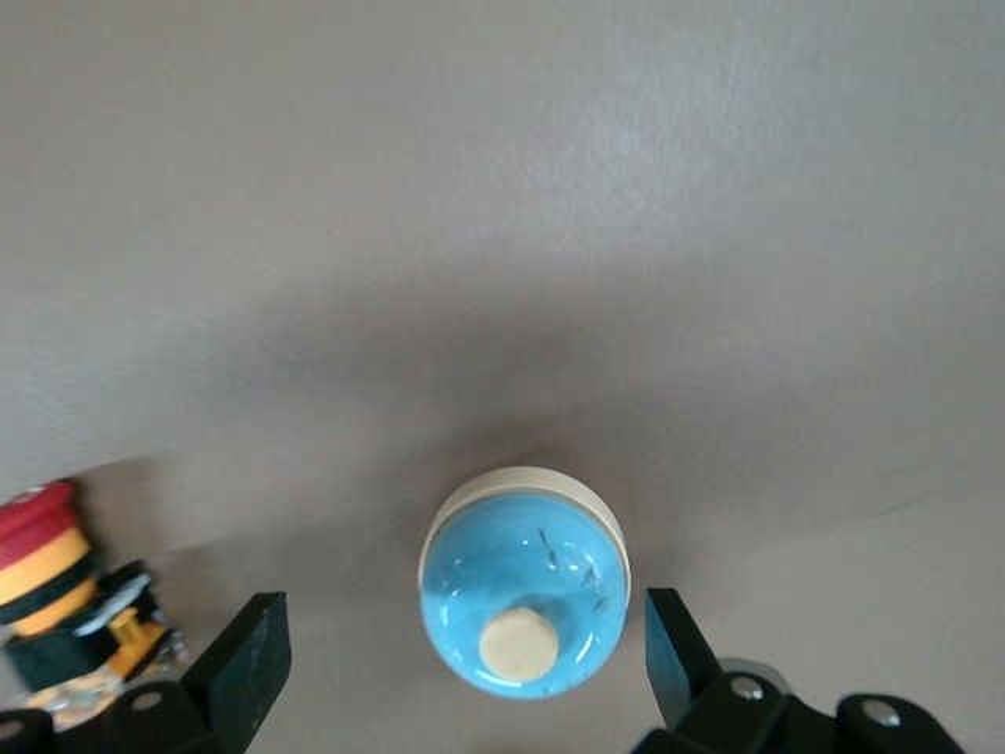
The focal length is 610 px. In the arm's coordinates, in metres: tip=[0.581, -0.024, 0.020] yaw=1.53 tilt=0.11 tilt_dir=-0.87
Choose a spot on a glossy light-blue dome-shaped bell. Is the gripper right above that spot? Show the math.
Glossy light-blue dome-shaped bell: at (525, 577)
Going straight down, the gripper lands at: (465, 600)
Gap right in the picture ≈ 0.017 m
Gap up in the picture ≈ 0.011 m
Picture right, in the arm's axes = (cos(yaw), sin(yaw)) = (cos(1.53), sin(1.53)) = (0.041, 0.999)
Picture up, in the arm's axes = (-sin(yaw), cos(yaw)) = (-0.999, 0.041)
Move = gap right · picture right + gap up · picture up = 0.017 · (0.041, 0.999) + 0.011 · (-0.999, 0.041) = (-0.010, 0.017) m
New position = tip + move = (0.581, -0.024) + (-0.010, 0.017) = (0.571, -0.007) m
Length of the move = √((-0.010)² + 0.017²) = 0.01972 m
Lined up (within 0.02 m)? 0.01972 < 0.02, so yes
